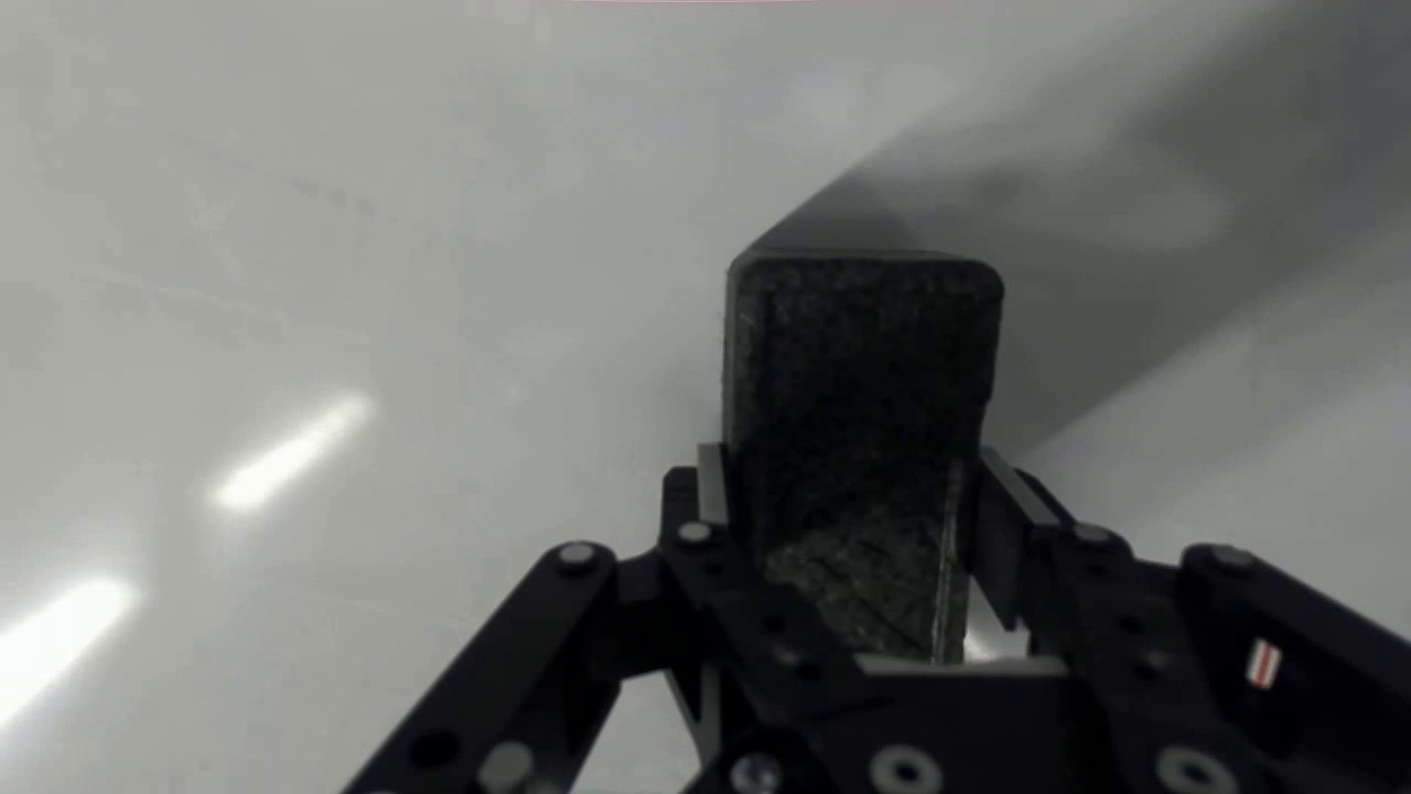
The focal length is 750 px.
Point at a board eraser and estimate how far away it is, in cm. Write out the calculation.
Position in the image: (860, 329)
Opposite edges: (725, 434), (975, 461)
Size in the image = √((975 - 725)² + (461 - 434)²) = 251 px
Physical size ≈ 4.8 cm
Depth = focal length · physical size / size in the image = 750 · 4.8 / 251 = 14.3 cm
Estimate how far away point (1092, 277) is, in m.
0.178
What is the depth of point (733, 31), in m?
0.156
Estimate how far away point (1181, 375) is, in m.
0.188
